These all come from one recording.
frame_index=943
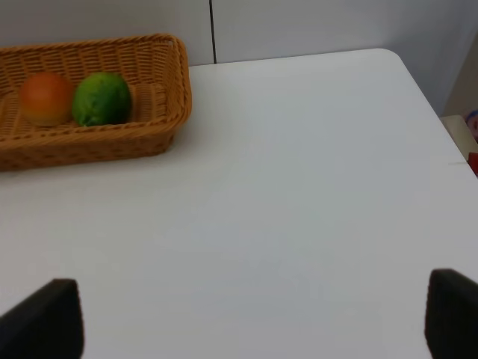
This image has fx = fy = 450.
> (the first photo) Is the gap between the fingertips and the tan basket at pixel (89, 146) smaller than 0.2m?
no
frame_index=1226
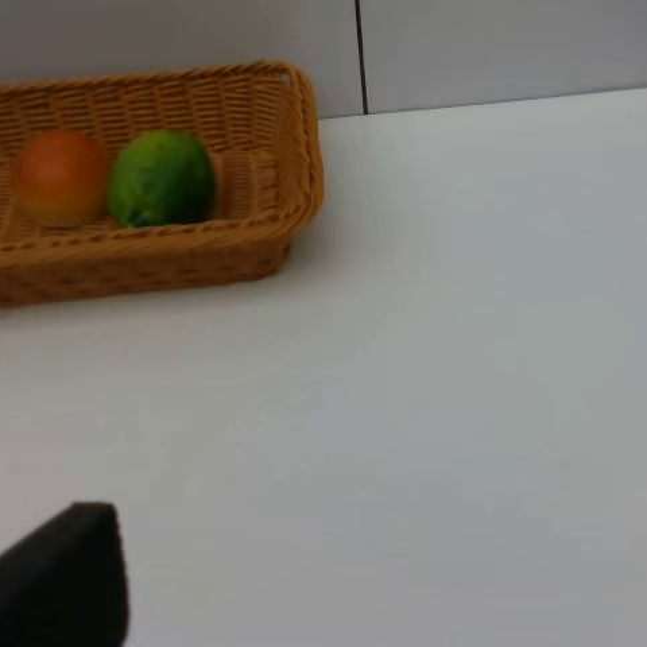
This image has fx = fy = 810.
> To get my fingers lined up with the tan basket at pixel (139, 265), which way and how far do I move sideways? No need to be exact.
Maybe 0.16m to the left.
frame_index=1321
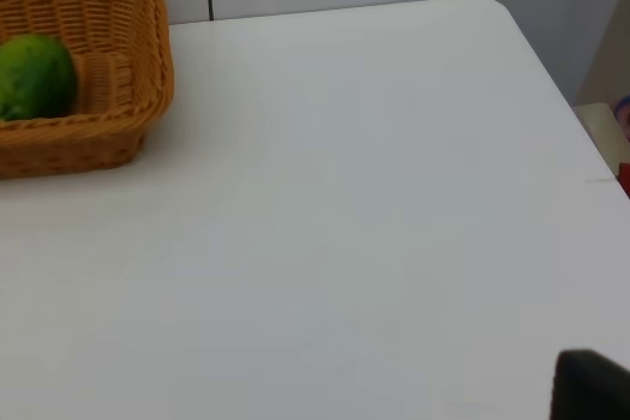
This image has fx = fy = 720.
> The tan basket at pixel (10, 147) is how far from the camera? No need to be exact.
Approximately 0.46m.
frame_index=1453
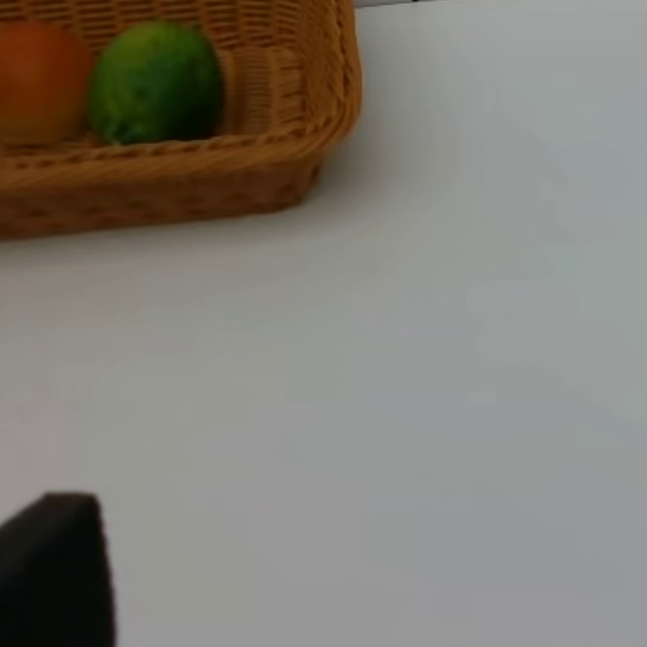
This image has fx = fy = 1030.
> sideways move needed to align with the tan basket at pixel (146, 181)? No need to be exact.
From here, 0.15m to the left.
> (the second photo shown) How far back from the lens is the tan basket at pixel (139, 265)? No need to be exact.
Around 0.49m.
